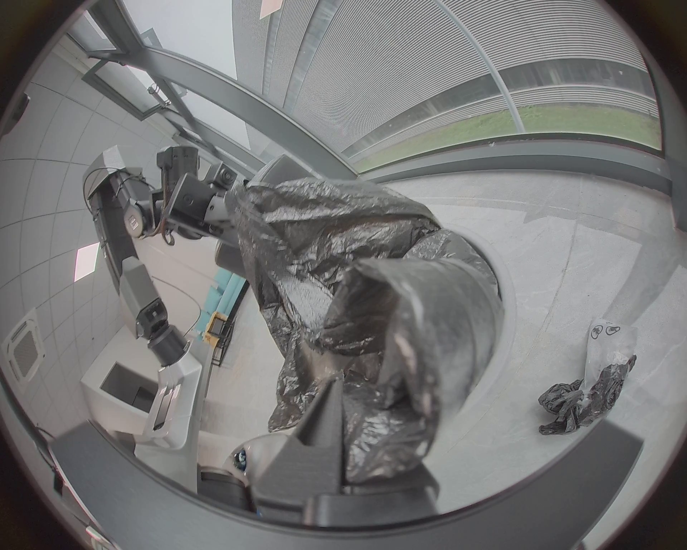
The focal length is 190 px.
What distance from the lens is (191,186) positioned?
0.146 metres
